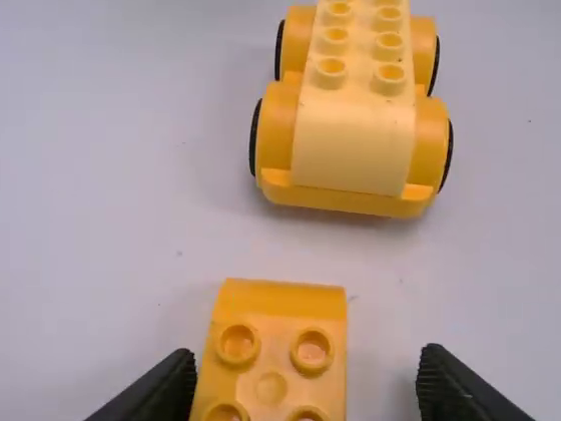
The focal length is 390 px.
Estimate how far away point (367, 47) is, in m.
0.118
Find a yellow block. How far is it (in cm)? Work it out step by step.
Position in the image: (268, 405)
Endpoints: (200, 370), (344, 372)
Span in the image = √((344 − 200)² + (372 − 370)²) = 144 px
Real span ≈ 3.0 cm
Depth = focal length × real span / span in the image = 390 × 3.0 / 144 = 8.1 cm
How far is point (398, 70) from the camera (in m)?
0.109
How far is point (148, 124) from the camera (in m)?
0.153
